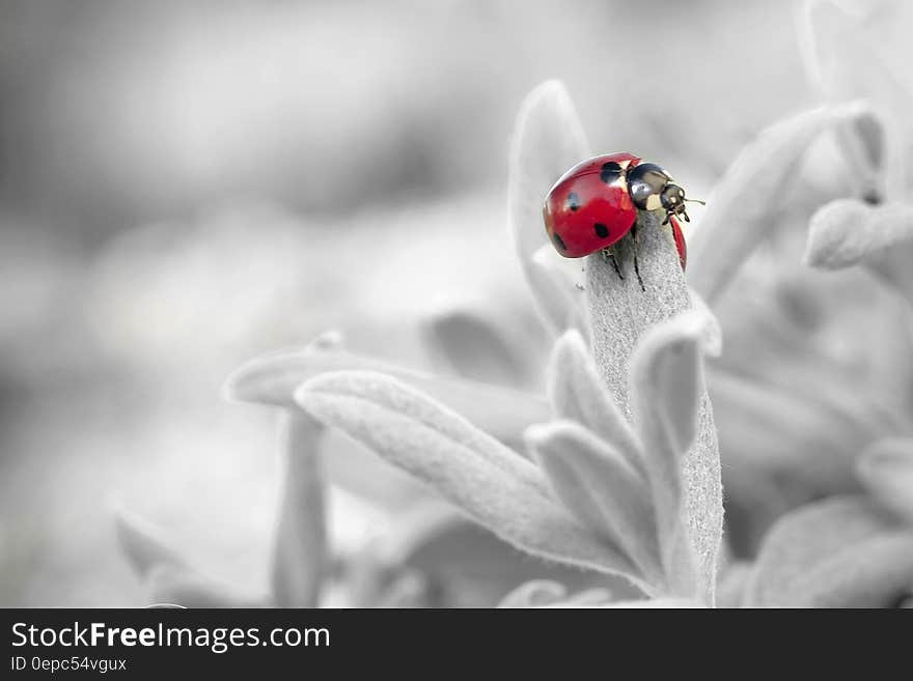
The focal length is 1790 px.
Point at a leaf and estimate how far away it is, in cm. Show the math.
Location: (614, 362)
Edge pixels: (627, 237), (711, 601)
Apparent size = √((711 − 627)² + (601 − 237)²) = 374 px
Physical size ≈ 1.6 cm
Depth = focal length × physical size ÷ apparent size = 1790 × 1.6 ÷ 374 = 7.7 cm
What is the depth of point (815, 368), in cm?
10.5
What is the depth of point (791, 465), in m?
0.10
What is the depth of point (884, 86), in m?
0.10
